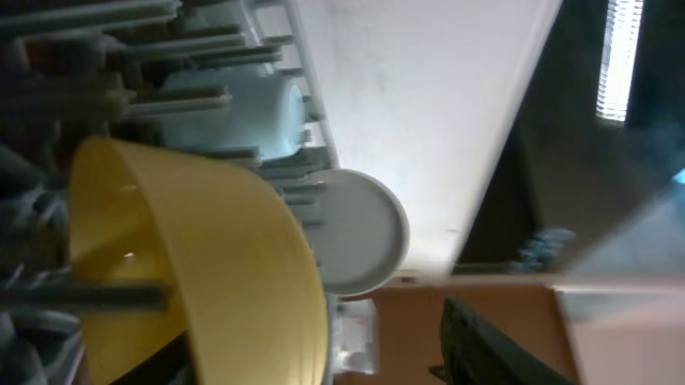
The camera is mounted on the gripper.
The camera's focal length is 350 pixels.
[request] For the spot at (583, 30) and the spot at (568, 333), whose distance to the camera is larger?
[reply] the spot at (568, 333)
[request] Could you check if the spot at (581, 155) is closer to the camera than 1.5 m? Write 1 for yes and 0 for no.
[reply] 1
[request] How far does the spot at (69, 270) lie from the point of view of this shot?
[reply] 0.163 m
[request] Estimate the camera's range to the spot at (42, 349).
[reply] 0.154 m
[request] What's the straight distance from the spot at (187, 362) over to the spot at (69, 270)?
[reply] 0.141 m
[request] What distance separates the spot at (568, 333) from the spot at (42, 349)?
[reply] 1.545 m
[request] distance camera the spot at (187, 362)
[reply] 0.064 m
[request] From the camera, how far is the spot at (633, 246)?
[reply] 1.085 m
